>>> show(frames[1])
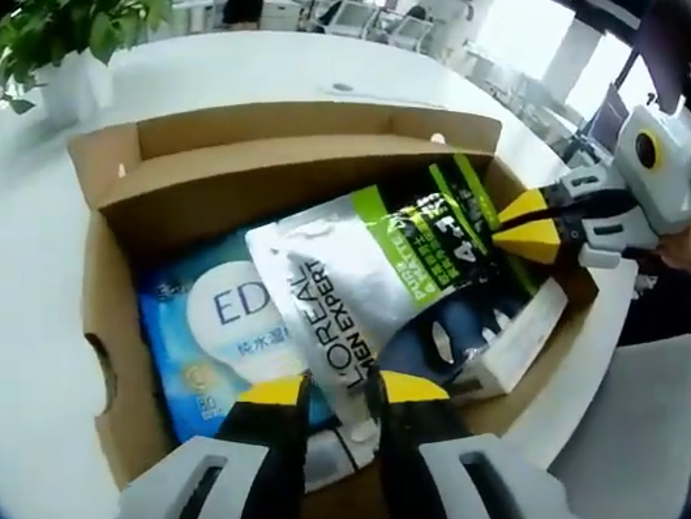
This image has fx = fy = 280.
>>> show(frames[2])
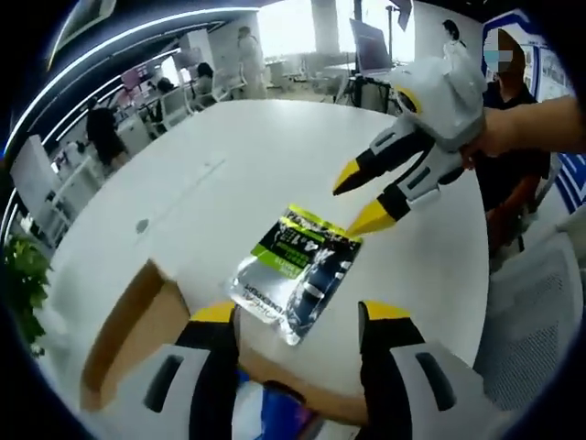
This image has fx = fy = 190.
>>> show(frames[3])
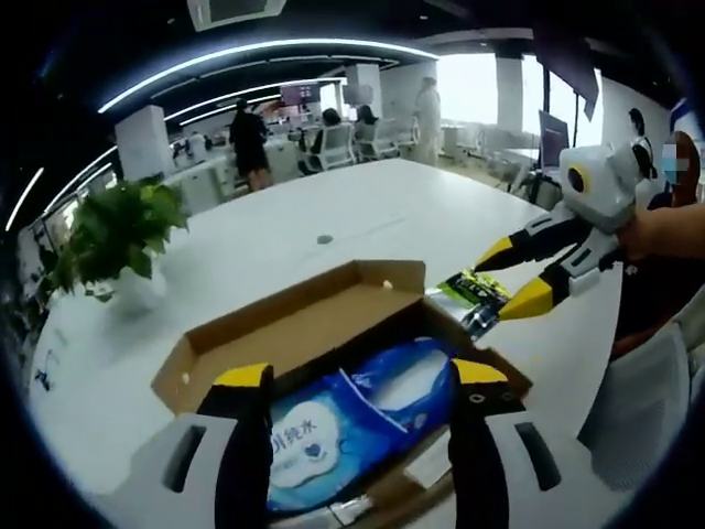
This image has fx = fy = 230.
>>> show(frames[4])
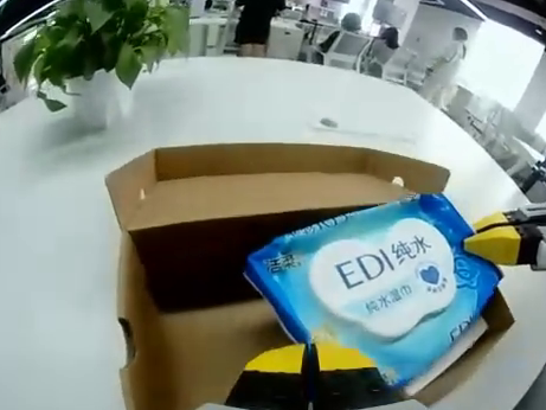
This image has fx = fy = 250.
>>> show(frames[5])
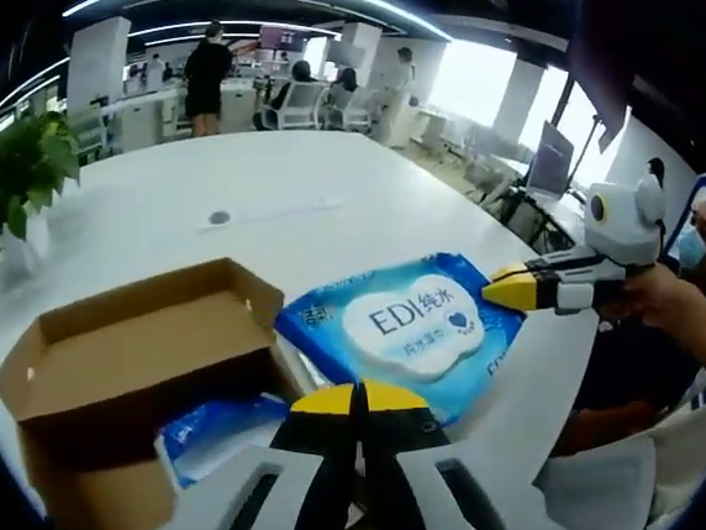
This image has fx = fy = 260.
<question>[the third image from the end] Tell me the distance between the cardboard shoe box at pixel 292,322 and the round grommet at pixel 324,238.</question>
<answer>Roughly 0.271 m.</answer>
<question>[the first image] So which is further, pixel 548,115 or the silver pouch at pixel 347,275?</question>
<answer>Pixel 548,115.</answer>
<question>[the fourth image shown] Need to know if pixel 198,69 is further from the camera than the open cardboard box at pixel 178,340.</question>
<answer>Yes.</answer>
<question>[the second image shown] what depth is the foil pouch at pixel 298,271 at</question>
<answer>Roughly 0.226 m.</answer>
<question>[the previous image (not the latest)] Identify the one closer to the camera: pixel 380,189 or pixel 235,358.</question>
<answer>Pixel 235,358.</answer>
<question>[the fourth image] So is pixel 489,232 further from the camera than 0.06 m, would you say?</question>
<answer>Yes.</answer>
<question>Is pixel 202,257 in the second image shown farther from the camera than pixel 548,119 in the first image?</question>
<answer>No.</answer>
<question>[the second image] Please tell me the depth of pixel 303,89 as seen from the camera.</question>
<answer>Roughly 3.650 m.</answer>
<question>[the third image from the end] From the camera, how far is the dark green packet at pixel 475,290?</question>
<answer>Roughly 0.359 m.</answer>
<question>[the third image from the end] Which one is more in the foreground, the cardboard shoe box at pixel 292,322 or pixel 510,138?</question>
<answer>The cardboard shoe box at pixel 292,322.</answer>
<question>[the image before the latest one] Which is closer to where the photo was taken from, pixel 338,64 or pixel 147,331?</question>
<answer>Pixel 147,331.</answer>
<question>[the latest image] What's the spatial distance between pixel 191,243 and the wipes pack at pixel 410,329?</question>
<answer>Roughly 0.359 m.</answer>
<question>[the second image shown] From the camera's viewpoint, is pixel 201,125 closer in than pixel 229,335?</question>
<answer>No.</answer>
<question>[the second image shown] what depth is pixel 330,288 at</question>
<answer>Roughly 0.209 m.</answer>
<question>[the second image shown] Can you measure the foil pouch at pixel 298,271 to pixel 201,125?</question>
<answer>Roughly 0.717 m.</answer>
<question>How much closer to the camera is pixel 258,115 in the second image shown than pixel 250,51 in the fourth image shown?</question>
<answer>1.752 m.</answer>
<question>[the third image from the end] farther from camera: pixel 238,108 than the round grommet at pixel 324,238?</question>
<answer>Yes.</answer>
